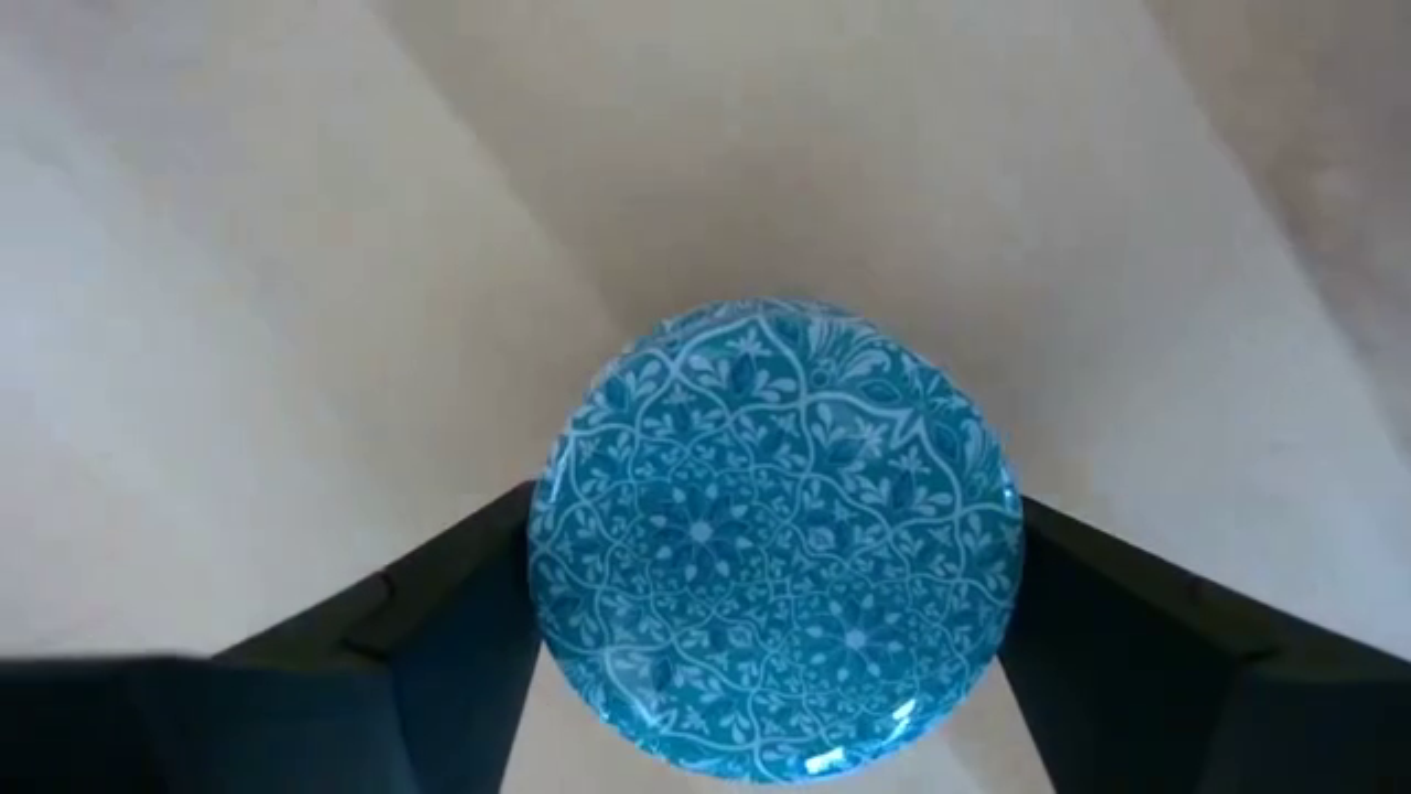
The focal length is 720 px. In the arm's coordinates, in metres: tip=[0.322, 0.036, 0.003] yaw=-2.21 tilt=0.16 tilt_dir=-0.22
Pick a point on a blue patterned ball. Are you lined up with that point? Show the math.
Blue patterned ball: pixel (770, 541)
Going straight down, the gripper lands at: (771, 514)
Offset right in the image ~ -0.001 m
Offset up in the image ~ 0.006 m, ignoring height (the point only appears below the landing spot because of the viewpoint)
Image right, in the arm's axes = (cos(yaw), sin(yaw)) = (cos(-2.21), sin(-2.21)) = (-0.597, -0.803)
Image up, in the arm's axes = (-sin(yaw), cos(yaw)) = (0.803, -0.597)
Move = offset right * image right + offset up * image up = -0.001 * (-0.597, -0.803) + 0.006 * (0.803, -0.597) = (0.005, -0.003) m
Goal = tip + move = (0.322, 0.036) + (0.005, -0.003) = (0.327, 0.033) m
Distance to move = sqrt(0.005**2 + (-0.003)**2) = 0.006 m
Lined up (within 0.02 m)? 0.006 < 0.02, so yes
